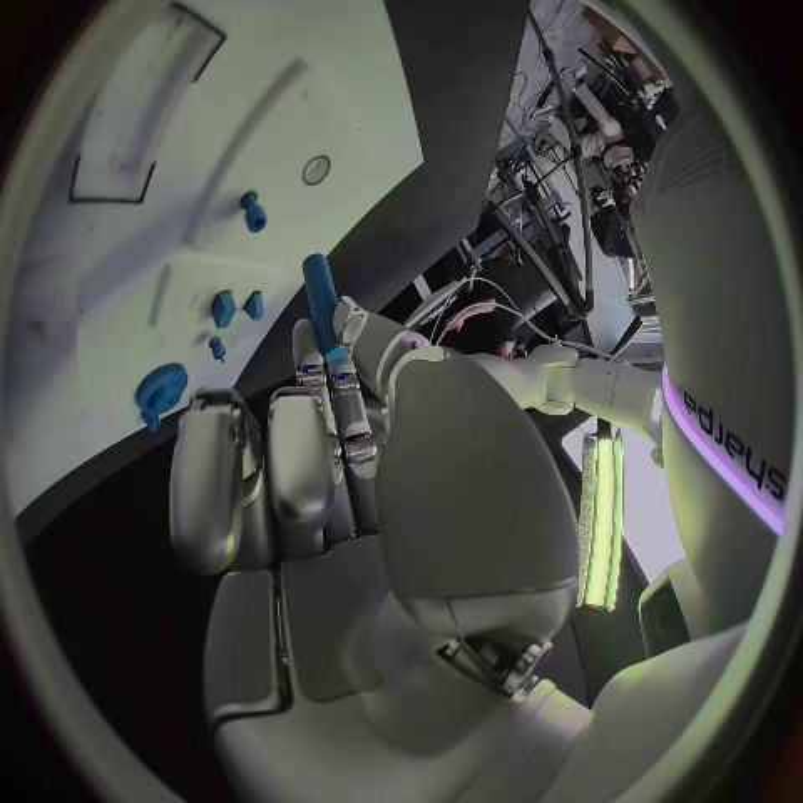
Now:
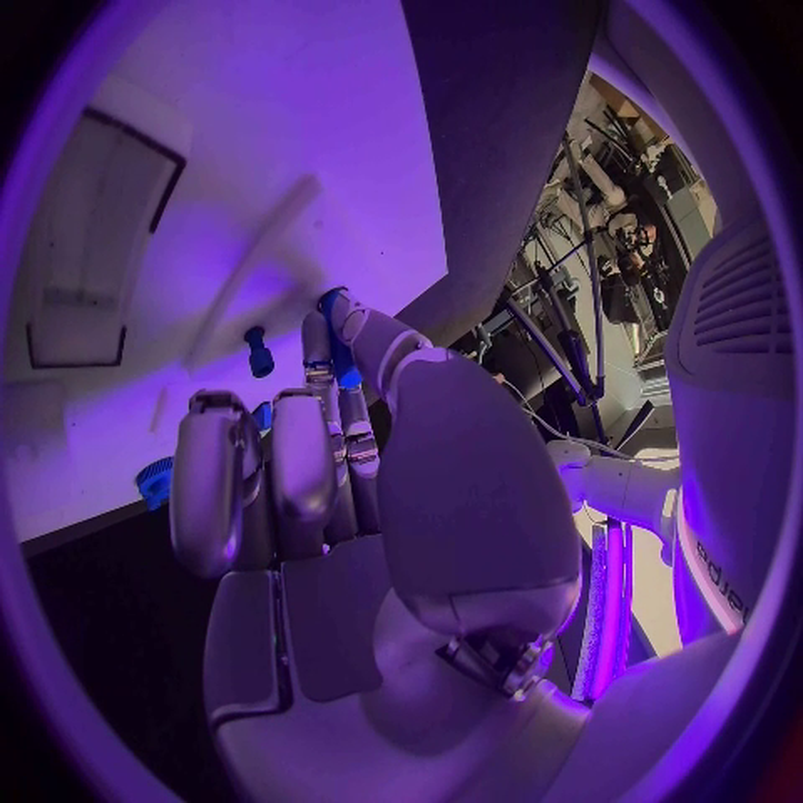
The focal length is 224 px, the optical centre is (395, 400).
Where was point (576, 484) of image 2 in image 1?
[564, 383]
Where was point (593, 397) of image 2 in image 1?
[582, 311]
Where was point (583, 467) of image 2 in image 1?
[571, 368]
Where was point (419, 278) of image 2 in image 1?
[397, 163]
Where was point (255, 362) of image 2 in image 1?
[250, 216]
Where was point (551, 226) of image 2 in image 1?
[544, 154]
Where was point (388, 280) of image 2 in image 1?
[368, 160]
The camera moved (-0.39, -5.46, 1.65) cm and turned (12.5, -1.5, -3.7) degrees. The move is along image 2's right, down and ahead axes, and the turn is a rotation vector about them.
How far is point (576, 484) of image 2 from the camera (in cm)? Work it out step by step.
Same point in image 1: (564, 383)
Lens distortion: too large to triangulate
Estimated depth ~ 33.5 cm
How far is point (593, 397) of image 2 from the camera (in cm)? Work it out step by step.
Same point in image 1: (582, 311)
Lens distortion: too large to triangulate
Estimated depth ~ 51.4 cm
